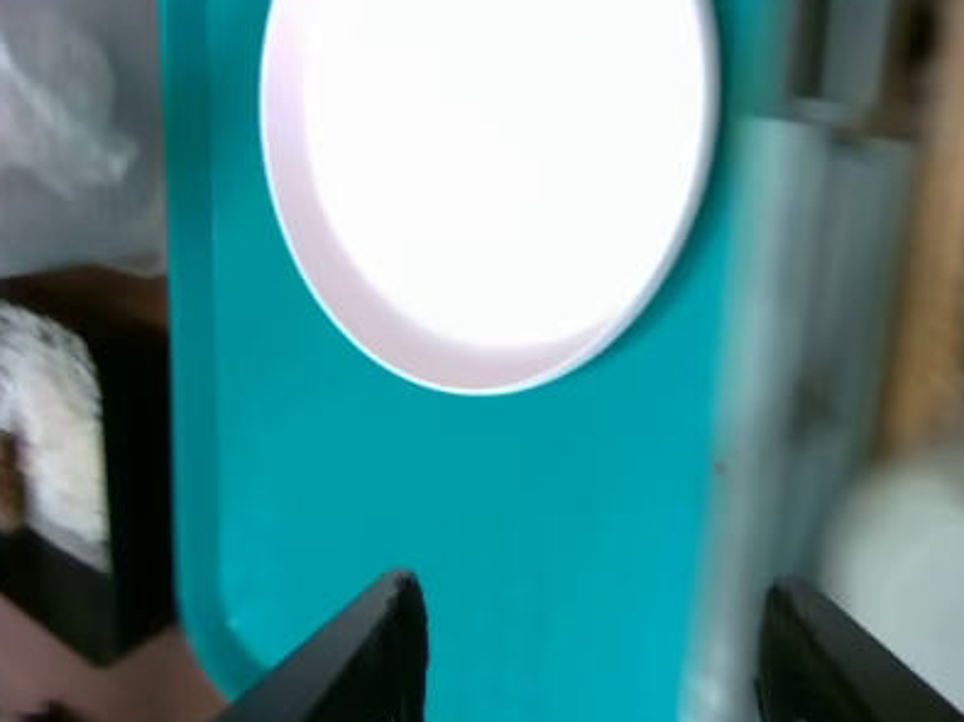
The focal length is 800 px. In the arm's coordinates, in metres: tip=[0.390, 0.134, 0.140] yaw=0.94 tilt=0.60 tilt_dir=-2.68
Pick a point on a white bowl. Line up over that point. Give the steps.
White bowl: at (490, 67)
Going straight down, the gripper lands at: (731, 495)
Error right in the picture ≈ -0.131 m
Error up in the picture ≈ 0.093 m
Picture right, in the arm's axes = (cos(yaw), sin(yaw)) = (cos(0.94), sin(0.94)) = (0.590, 0.808)
Picture up, in the arm's axes = (-sin(yaw), cos(yaw)) = (-0.808, 0.590)
Move = error right × picture right + error up × picture up = -0.131 × (0.590, 0.808) + 0.093 × (-0.808, 0.590) = (-0.152, -0.051) m
Goal = tip + move = (0.390, 0.134) + (-0.152, -0.051) = (0.238, 0.083) m
Length of the move = √((-0.152)² + (-0.051)²) = 0.160 m
Lined up before moving (within 0.02 m)? 0.160 ≥ 0.02, so no
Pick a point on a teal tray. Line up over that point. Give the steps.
Teal tray: at (355, 476)
Going straight down, the gripper lands at: (731, 495)
Error right in the picture ≈ -0.210 m
Error up in the picture ≈ -0.070 m, ignoring height (the point only appears above the landing spot because of the viewpoint)
Picture right, in the arm's axes = (cos(yaw), sin(yaw)) = (cos(0.94), sin(0.94)) = (0.590, 0.808)
Picture up, in the arm's axes = (-sin(yaw), cos(yaw)) = (-0.808, 0.590)
Move = error right × picture right + error up × picture up = -0.210 × (0.590, 0.808) + (-0.070) × (-0.808, 0.590) = (-0.067, -0.211) m
Goal = tip + move = (0.390, 0.134) + (-0.067, -0.211) = (0.323, -0.077) m
Length of the move = √((-0.067)² + (-0.211)²) = 0.221 m
Lined up before moving (within 0.02 m)? 0.221 ≥ 0.02, so no
